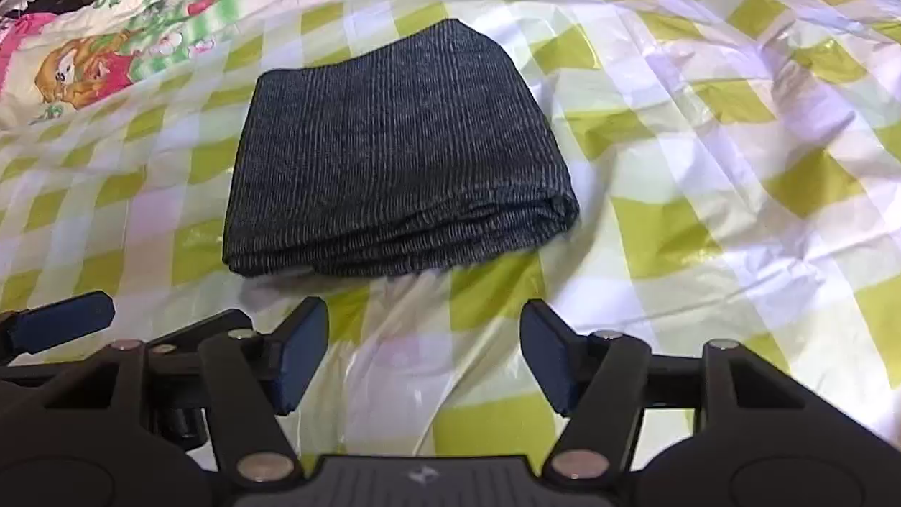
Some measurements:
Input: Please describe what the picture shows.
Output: A black gripper is positioned in front of a neatly folded dark striped cloth item lying on a shiny green and white checked sheet, with a cartoon-printed fabric in the upper left corner.
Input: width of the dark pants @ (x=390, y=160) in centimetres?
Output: 22.1 centimeters
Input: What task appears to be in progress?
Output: Folding or handling a cloth item
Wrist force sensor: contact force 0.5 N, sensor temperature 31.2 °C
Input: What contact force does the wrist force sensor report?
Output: The wrist force sensor reports a contact force of 0.5 N.
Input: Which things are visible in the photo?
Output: Folded dark fabric, checked sheet, cartoon-printed fabric, black gripper
